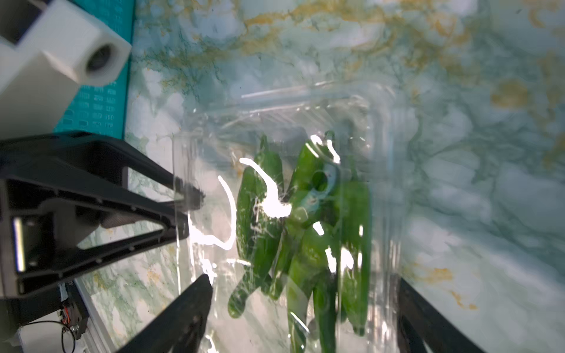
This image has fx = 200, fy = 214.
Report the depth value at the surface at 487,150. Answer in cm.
10.9
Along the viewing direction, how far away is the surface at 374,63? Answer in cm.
13.2
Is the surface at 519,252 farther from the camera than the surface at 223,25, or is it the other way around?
surface at 223,25
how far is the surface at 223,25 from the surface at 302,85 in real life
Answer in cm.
10.7
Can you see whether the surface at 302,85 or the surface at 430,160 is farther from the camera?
surface at 302,85
